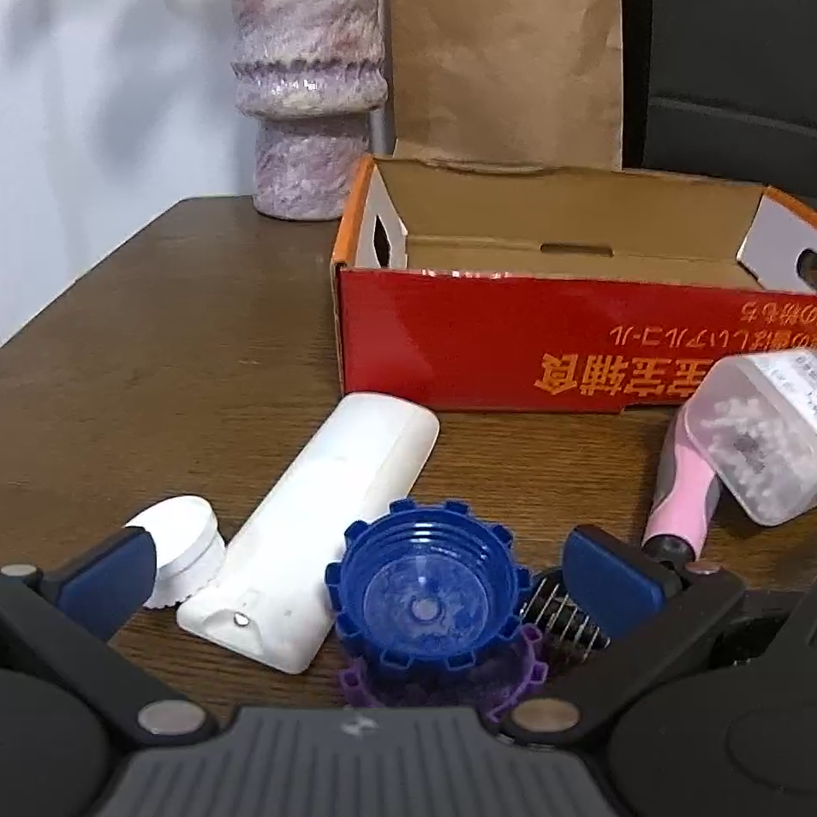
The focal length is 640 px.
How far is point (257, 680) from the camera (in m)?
0.17
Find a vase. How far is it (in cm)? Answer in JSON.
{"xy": [305, 4], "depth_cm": 43.8}
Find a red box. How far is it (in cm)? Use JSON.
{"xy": [543, 291], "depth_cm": 25.5}
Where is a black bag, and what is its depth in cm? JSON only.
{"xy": [761, 16], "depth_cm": 39.0}
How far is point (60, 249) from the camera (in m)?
0.73
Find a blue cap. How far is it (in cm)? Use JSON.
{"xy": [429, 588], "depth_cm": 16.5}
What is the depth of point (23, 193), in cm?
69.6
